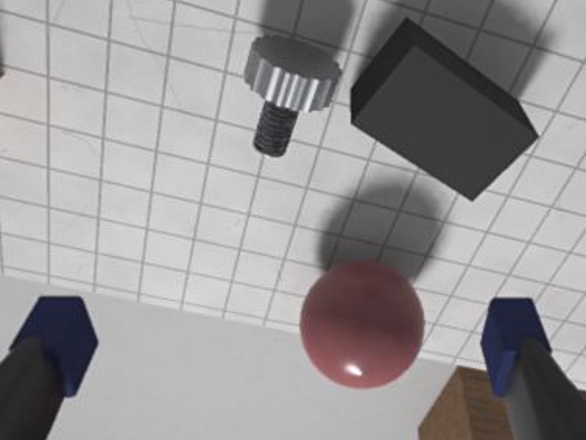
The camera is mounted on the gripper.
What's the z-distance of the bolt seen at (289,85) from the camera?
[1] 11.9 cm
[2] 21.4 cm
[2] 21.4 cm
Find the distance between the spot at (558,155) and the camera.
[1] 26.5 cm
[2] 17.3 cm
[1] 26.5 cm
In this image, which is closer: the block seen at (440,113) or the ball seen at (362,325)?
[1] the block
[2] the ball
[1] the block
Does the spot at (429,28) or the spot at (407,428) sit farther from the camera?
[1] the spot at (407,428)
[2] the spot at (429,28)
[1] the spot at (407,428)
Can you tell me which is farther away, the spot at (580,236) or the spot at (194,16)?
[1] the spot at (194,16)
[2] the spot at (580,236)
[2] the spot at (580,236)
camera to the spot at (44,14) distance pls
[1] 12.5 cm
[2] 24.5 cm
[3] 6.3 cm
[2] 24.5 cm
